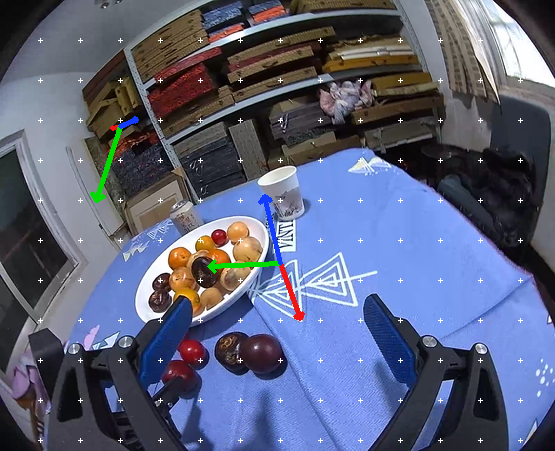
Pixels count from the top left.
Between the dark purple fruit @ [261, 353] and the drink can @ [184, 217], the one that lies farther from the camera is the drink can.
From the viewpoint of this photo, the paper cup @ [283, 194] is 0.362 m away.
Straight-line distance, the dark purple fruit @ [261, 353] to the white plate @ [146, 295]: 0.266 m.
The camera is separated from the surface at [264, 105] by 1.195 m.
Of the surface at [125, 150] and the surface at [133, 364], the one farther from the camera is the surface at [125, 150].
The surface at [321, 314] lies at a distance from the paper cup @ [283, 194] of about 0.219 m.
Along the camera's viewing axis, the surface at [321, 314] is 0.211 m out.
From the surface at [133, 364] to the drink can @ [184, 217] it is 0.428 m.
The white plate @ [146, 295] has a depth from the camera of 0.316 m.
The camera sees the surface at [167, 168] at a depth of 1.360 m.
